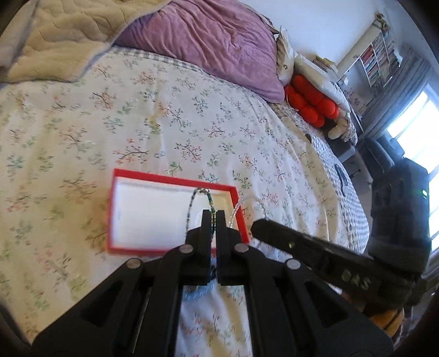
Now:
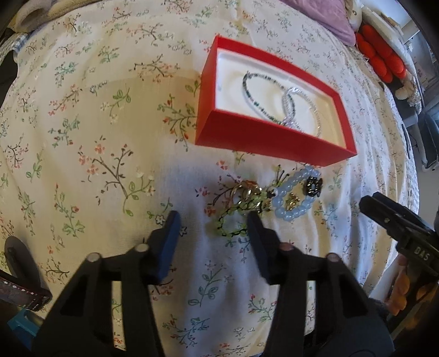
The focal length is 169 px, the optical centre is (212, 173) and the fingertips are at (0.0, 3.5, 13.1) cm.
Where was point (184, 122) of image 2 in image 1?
[100, 238]
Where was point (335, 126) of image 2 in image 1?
[231, 219]
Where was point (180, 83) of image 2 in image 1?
[96, 203]
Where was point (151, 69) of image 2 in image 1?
[75, 188]
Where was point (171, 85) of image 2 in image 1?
[89, 207]
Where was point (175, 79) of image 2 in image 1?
[91, 200]
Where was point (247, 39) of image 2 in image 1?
[155, 143]
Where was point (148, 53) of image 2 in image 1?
[73, 168]
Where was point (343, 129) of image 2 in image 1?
[238, 221]
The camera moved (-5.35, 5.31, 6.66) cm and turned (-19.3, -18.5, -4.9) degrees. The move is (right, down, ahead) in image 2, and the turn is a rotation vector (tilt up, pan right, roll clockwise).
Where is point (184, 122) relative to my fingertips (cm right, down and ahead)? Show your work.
Same point in image 1: (100, 238)
Lens distortion: too large to triangulate
Depth by eye ≈ 14.9 cm
Right of the camera ≈ -2.6 cm
Down from the camera ≈ -4.6 cm
Offset = (right, down, depth) - fingertips = (-2.6, -4.6, 14.9) - (0.0, 3.5, 13.1) = (-2.6, -8.1, 1.8) cm
If I closed now, would that point be between the fingertips? no
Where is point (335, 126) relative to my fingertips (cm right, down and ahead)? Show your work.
Same point in image 1: (231, 219)
Lens distortion: too large to triangulate
Depth by eye ≈ 16.9 cm
Right of the camera ≈ 15.8 cm
Down from the camera ≈ -6.0 cm
Offset = (right, down, depth) - fingertips = (15.8, -6.0, 16.9) - (0.0, 3.5, 13.1) = (15.8, -9.5, 3.8) cm
If I closed now, would that point be between the fingertips? no
